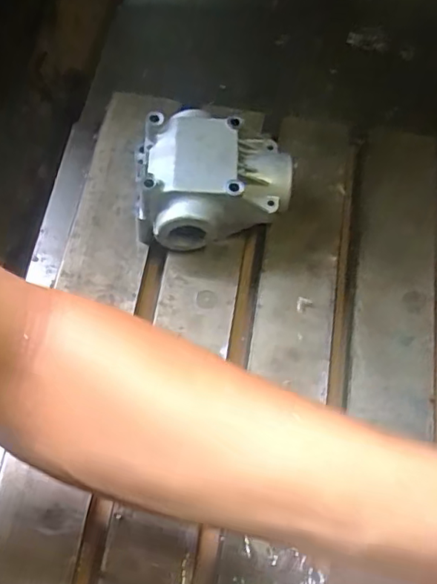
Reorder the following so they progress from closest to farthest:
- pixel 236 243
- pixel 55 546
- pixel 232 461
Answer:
pixel 232 461 → pixel 55 546 → pixel 236 243

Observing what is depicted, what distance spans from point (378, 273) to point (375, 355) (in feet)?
0.309

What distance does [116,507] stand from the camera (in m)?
0.449

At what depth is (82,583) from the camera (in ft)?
1.377

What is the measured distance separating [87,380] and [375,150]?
0.531 metres

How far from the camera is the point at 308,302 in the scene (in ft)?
1.890

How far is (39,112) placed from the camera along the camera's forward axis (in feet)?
4.500

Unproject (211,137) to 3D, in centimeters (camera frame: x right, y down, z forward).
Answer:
(-1.1, -14.8, 56.8)

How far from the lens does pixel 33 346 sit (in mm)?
254

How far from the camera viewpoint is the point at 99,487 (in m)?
0.257

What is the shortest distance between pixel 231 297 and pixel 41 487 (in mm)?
265

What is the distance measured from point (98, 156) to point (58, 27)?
1063 millimetres

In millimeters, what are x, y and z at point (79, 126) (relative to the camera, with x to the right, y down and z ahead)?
(-193, -219, 756)

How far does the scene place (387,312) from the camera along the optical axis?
0.576m

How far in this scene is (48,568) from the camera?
42.1 cm

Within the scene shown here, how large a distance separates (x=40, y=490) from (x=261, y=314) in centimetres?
27.6

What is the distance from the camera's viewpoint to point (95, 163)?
64.2cm

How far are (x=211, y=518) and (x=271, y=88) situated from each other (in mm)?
767

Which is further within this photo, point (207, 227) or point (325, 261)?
point (325, 261)

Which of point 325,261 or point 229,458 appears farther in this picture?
point 325,261

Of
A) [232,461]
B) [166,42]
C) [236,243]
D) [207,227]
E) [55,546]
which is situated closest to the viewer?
[232,461]

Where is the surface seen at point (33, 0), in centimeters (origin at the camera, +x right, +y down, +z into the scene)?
(-49.3, -74.9, 148.6)
